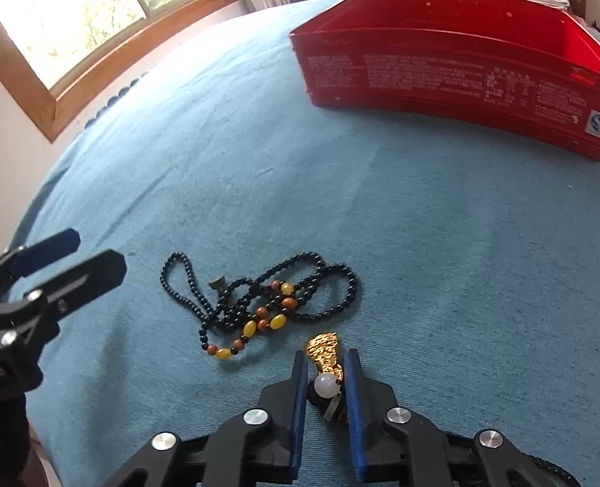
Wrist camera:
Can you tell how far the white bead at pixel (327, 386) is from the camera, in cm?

The camera is 10.1 centimeters from the white bead at pixel (327, 386).

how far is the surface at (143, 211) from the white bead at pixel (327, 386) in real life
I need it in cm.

Best guess: 20.9 centimeters.

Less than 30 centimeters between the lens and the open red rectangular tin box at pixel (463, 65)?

Yes.

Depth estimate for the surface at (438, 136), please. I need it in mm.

174 millimeters or so.

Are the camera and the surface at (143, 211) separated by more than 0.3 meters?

No.

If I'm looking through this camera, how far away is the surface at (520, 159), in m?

About 0.146 meters.

